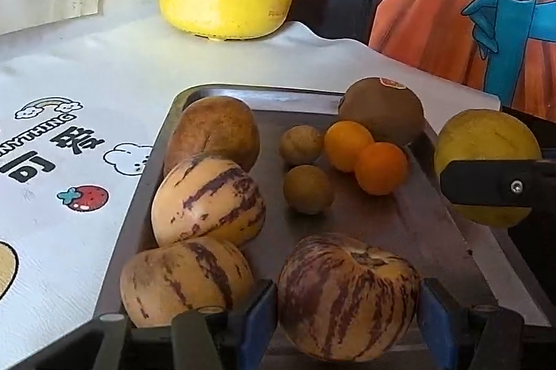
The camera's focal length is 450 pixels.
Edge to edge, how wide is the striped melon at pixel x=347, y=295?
43 mm
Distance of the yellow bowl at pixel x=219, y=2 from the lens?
469 mm
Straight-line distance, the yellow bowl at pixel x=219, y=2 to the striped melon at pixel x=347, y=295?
439 mm
